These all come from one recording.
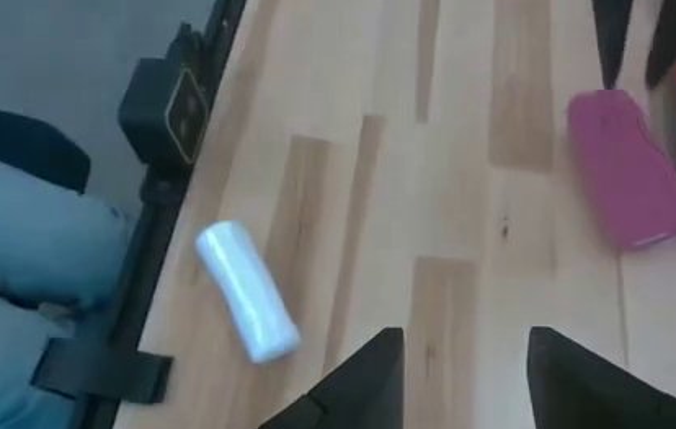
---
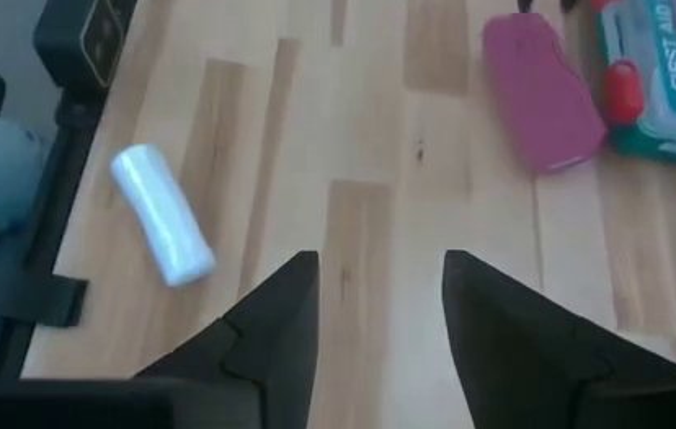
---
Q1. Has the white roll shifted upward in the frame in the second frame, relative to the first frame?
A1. Yes

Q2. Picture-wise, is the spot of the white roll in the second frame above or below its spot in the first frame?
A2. Above

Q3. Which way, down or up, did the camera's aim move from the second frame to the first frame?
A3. Up

